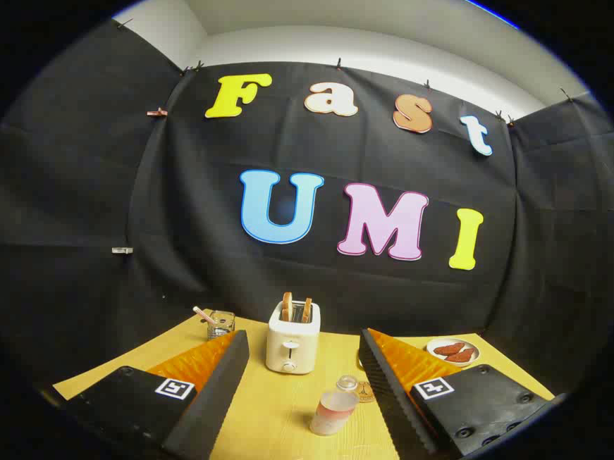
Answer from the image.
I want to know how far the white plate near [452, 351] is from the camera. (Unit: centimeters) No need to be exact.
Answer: 54 centimetres
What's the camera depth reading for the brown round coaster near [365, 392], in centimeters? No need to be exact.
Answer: 37 centimetres
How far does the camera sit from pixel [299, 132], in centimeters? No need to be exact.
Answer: 88 centimetres
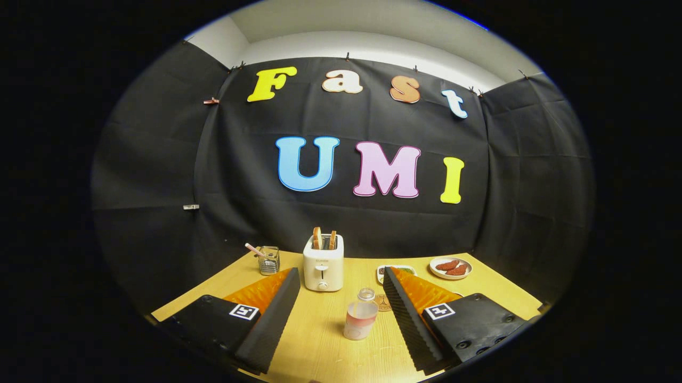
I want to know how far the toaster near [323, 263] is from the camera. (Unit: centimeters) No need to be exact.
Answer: 45 centimetres
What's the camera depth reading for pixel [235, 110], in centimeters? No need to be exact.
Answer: 74 centimetres
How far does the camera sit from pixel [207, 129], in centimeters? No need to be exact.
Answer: 70 centimetres
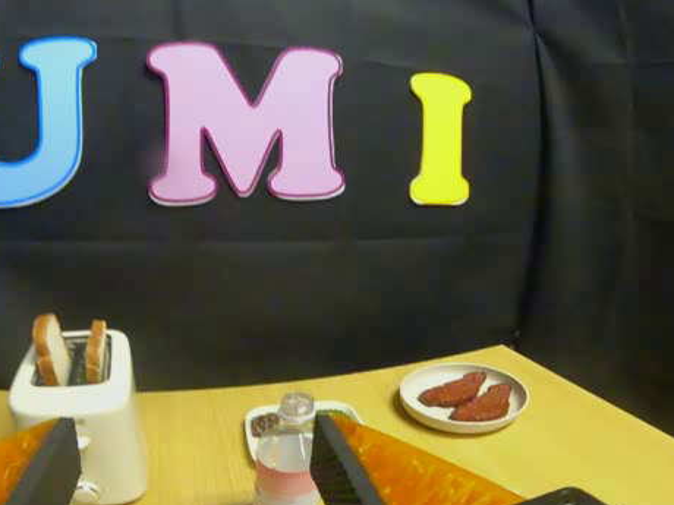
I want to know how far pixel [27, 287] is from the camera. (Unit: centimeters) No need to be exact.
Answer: 62 centimetres
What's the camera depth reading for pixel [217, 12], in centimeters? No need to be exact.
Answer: 72 centimetres
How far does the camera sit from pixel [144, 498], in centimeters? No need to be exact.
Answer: 42 centimetres
